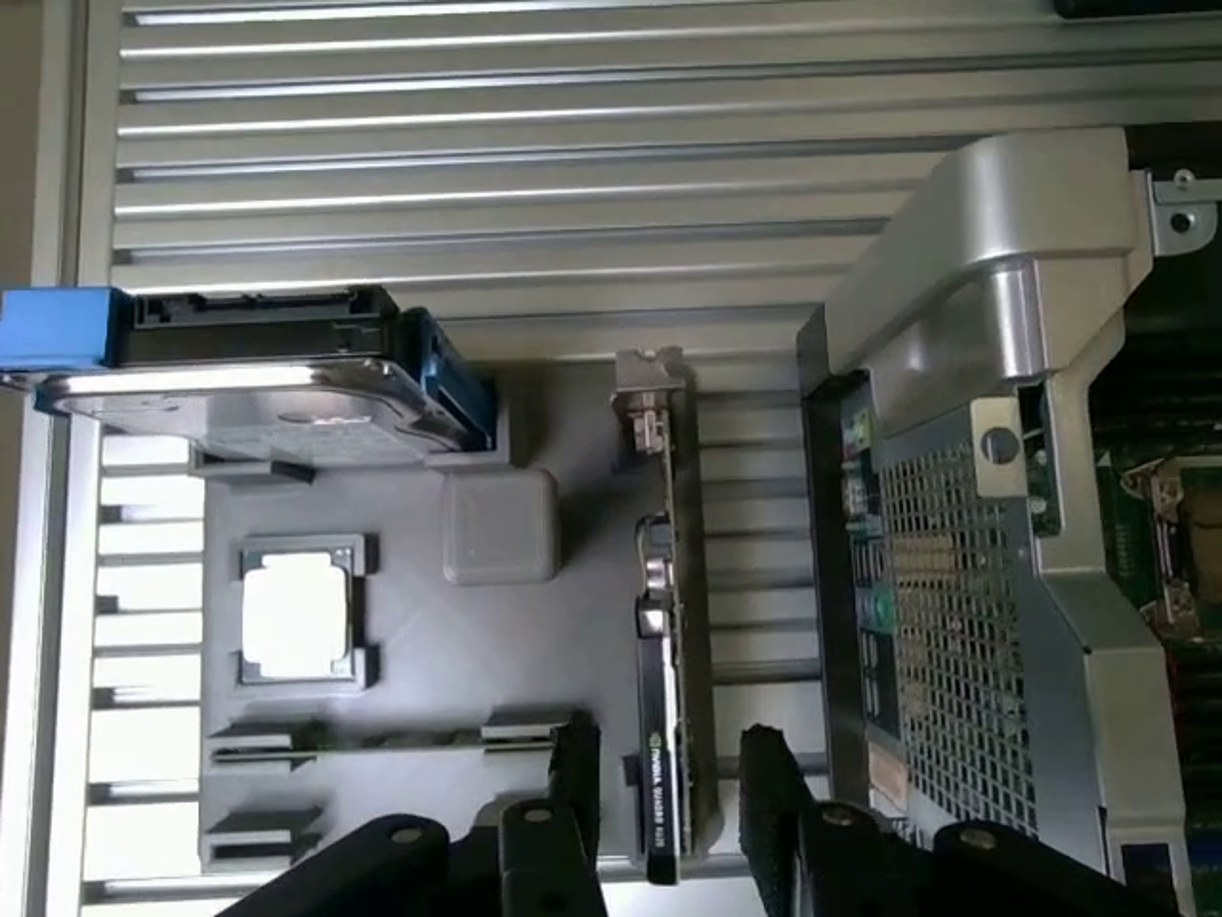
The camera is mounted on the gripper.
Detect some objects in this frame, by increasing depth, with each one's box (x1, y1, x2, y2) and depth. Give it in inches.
- silver computer case: [804, 130, 1216, 913], 7.3 in
- hard drive: [0, 288, 496, 468], 7.5 in
- cpu processor: [235, 535, 374, 690], 12.2 in
- gray plastic tray: [200, 365, 663, 856], 12.7 in

